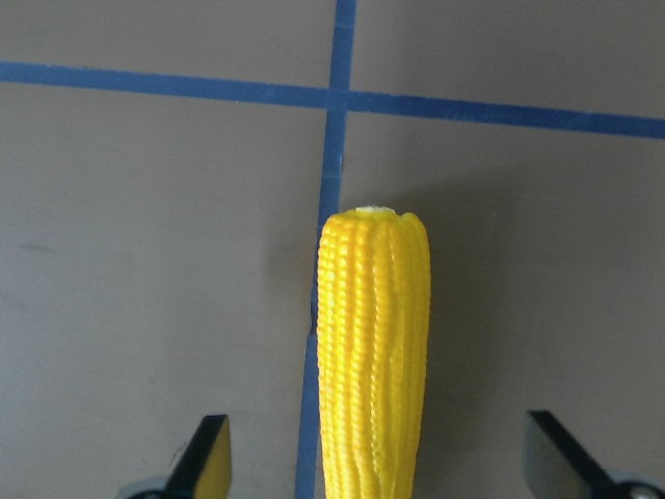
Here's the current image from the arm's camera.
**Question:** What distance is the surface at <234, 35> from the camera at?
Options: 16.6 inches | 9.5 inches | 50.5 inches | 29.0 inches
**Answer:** 9.5 inches

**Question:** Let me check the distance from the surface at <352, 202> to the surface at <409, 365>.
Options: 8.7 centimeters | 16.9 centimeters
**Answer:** 8.7 centimeters

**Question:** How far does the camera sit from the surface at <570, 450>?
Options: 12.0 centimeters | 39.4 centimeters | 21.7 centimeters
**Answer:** 12.0 centimeters

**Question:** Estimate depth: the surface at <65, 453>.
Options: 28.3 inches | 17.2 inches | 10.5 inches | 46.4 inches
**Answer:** 10.5 inches

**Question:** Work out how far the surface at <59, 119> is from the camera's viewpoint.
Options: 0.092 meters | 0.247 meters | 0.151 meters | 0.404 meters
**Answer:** 0.247 meters

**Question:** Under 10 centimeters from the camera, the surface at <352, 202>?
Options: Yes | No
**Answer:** No

